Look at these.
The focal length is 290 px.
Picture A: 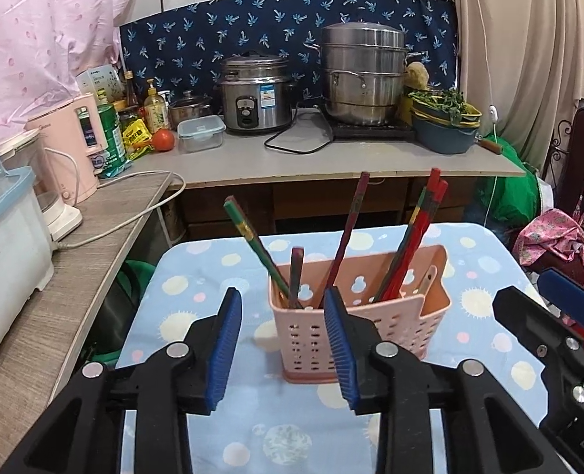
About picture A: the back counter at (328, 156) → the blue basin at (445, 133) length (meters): 0.358
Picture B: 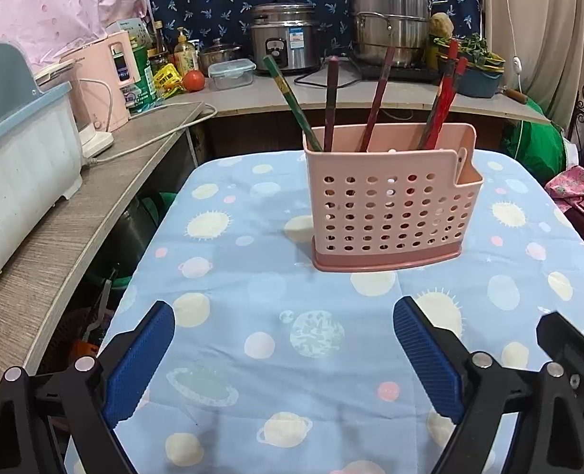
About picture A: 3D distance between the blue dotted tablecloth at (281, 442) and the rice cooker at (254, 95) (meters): 0.879
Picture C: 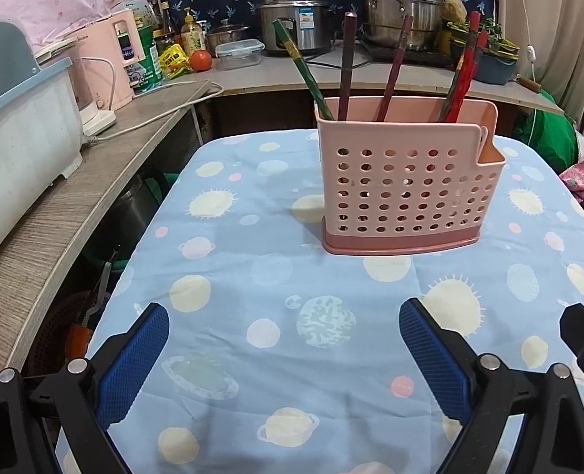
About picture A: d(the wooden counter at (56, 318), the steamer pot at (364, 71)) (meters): 0.911
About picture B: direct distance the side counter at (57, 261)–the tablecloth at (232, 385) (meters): 0.257
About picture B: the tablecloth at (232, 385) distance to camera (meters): 0.237
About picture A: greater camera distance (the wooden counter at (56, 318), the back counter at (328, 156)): back counter
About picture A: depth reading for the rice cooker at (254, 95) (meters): 0.828
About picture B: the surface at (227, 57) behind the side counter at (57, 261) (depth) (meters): 0.666
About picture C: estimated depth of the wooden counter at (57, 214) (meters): 0.293
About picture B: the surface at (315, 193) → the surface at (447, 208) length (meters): 0.136
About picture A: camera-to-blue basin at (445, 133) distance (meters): 0.728
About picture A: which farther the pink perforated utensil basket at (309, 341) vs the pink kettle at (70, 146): pink kettle
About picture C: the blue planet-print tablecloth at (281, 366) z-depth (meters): 0.224
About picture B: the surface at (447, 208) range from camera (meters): 0.266
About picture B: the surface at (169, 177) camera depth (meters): 0.760
